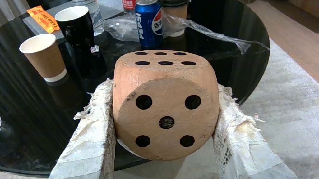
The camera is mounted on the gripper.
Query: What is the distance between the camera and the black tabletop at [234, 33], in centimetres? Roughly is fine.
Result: It's about 58cm away.
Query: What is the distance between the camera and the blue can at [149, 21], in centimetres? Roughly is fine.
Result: It's about 51cm away.
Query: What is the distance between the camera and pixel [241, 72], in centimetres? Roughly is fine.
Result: It's about 47cm away.
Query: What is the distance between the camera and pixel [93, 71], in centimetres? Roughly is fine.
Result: It's about 51cm away.
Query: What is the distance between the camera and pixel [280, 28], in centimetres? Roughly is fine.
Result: It's about 143cm away.
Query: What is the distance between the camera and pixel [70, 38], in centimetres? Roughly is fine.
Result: It's about 53cm away.
